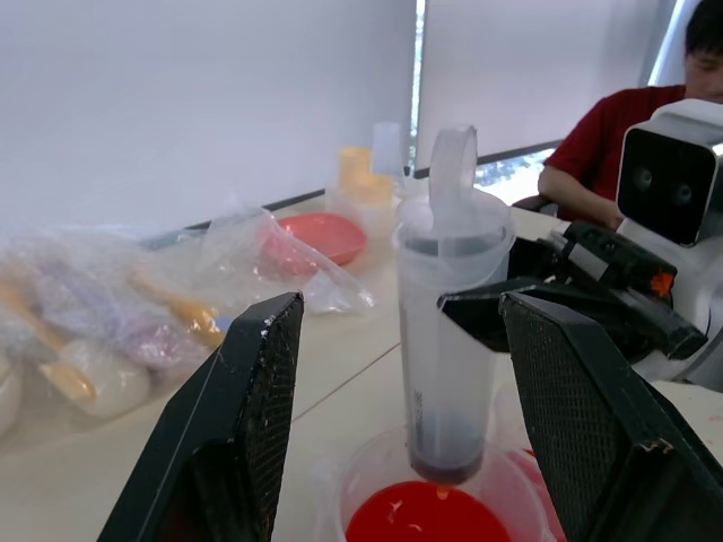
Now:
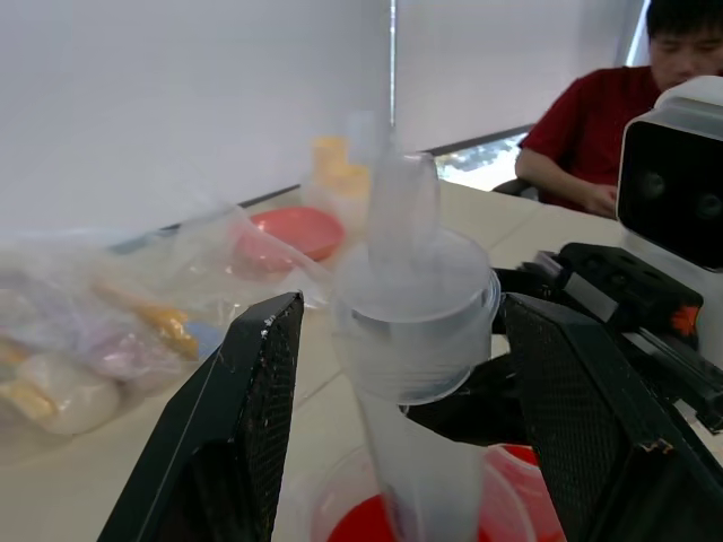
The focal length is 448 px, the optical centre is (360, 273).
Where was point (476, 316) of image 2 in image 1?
moved
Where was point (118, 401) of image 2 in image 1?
[149, 388]
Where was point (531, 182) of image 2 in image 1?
[552, 198]
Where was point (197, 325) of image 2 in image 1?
[225, 320]
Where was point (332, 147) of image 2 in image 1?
[359, 156]
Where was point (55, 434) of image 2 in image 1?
[91, 415]
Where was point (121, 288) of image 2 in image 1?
[155, 282]
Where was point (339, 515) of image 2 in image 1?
[362, 499]
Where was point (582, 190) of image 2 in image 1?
[602, 208]
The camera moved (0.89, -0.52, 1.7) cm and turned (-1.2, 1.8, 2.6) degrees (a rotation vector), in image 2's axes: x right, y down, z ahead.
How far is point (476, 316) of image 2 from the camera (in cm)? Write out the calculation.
In image 1: it moved, so can't triangulate
Depth ≈ 10.5 cm
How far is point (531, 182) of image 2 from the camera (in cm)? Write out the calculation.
In image 1: (552, 198)
Lens distortion: small
Without the rotation = (552, 198) rotated by (1.2, -1.8, -2.6) degrees = (533, 181)
Shift in x = 533 - 531 = 2 px, too small to triangulate
Depth ≈ 108.4 cm
